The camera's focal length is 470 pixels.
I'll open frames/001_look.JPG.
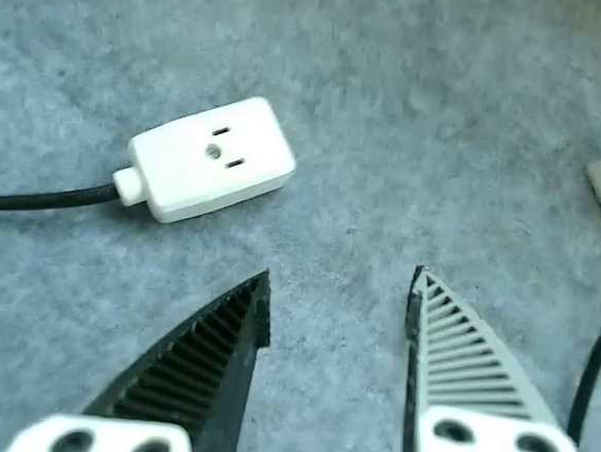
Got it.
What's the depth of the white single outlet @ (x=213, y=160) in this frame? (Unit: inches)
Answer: 6.1
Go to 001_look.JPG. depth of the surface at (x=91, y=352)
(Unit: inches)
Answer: 5.8
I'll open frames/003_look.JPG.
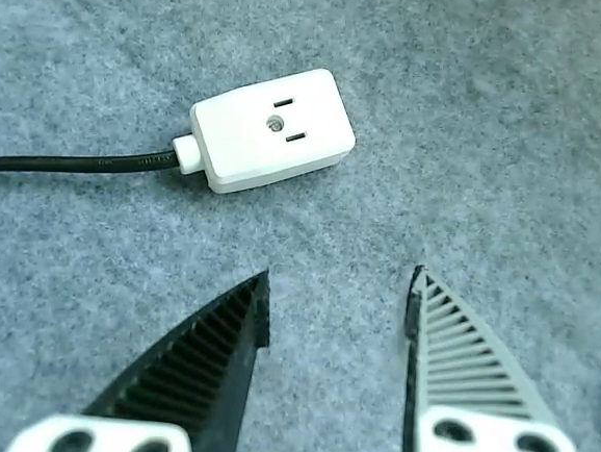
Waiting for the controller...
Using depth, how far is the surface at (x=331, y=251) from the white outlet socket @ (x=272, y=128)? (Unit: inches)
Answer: 1.9
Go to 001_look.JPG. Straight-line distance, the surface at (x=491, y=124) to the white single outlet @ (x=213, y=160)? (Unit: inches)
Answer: 5.1
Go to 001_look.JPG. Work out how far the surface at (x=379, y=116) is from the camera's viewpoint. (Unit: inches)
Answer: 7.8
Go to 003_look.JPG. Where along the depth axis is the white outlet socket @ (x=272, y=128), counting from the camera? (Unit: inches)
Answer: 6.0
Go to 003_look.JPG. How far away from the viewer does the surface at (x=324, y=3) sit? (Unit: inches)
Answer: 7.3
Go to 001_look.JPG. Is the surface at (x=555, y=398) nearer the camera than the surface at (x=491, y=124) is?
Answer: yes
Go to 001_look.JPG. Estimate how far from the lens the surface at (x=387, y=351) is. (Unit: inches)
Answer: 6.7
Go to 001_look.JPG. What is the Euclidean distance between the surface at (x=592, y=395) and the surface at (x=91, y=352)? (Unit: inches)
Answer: 7.3
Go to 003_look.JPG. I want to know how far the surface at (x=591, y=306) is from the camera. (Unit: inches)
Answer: 7.3
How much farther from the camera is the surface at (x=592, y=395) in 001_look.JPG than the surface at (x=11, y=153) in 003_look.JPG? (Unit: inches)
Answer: 1.4
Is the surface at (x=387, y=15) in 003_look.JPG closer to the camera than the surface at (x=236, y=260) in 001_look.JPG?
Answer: no
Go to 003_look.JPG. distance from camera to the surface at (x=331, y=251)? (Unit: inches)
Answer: 6.6
